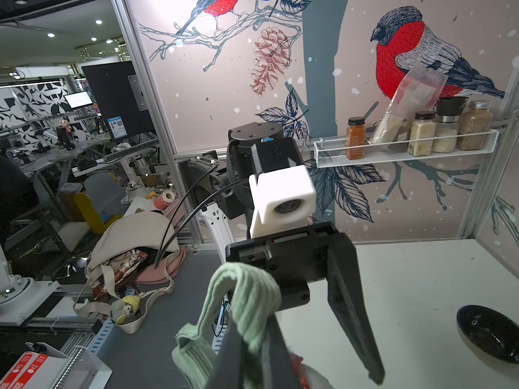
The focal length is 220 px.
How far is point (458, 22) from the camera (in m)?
0.546
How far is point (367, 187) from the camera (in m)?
0.783
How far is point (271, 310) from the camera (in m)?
0.081
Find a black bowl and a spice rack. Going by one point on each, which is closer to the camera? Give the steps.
Black bowl: pixel (491, 331), depth ≈ 49.0 cm
Spice rack: pixel (383, 156), depth ≈ 61.6 cm
Depths: 49.0 < 61.6
Closer: black bowl
